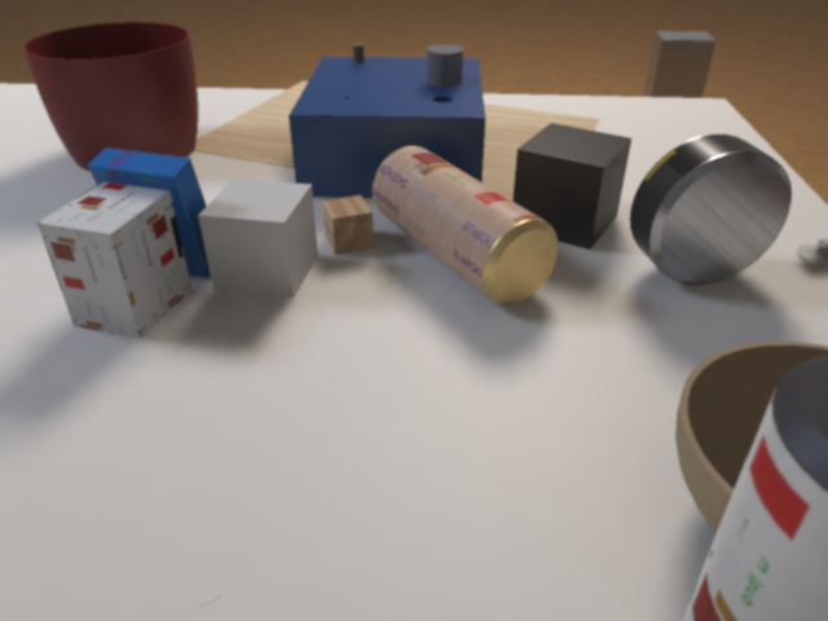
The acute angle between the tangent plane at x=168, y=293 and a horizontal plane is 90 deg.
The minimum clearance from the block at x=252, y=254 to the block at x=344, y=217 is 1.1 cm.
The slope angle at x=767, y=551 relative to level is 90 deg.
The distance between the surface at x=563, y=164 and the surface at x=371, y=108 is 14.9 cm.
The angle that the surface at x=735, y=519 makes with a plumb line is 0 deg.
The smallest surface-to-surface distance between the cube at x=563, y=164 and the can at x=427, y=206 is 2.6 cm.
